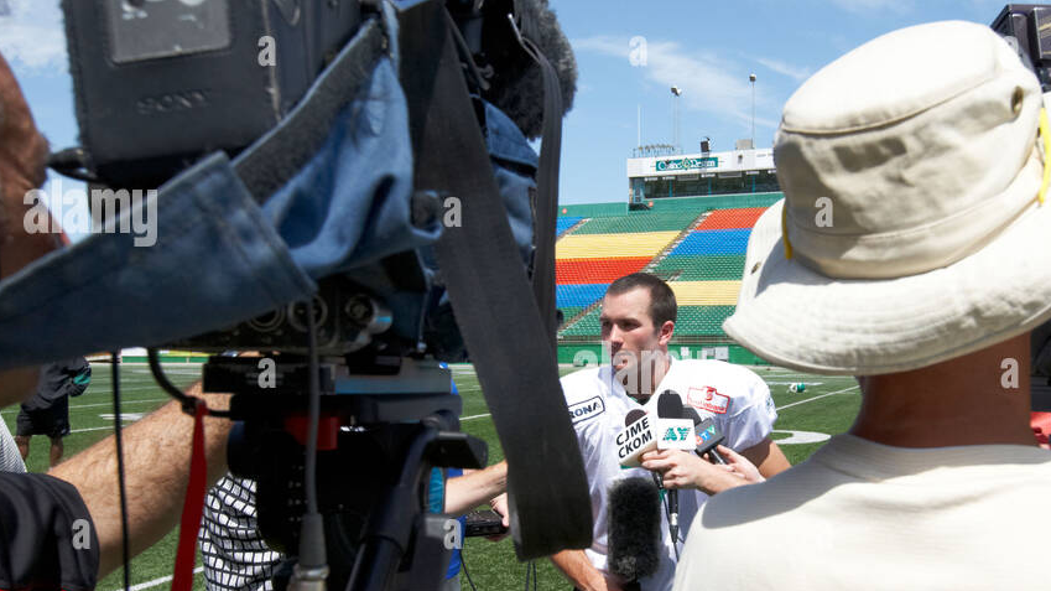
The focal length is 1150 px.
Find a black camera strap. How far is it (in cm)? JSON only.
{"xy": [497, 294], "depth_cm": 82.2}
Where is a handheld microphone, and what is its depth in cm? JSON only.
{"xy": [633, 547], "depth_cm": 203.2}
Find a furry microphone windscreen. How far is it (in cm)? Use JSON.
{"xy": [529, 74], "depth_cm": 90.2}
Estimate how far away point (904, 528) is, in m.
0.76
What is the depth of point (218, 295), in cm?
63.3
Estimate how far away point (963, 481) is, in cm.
75.0
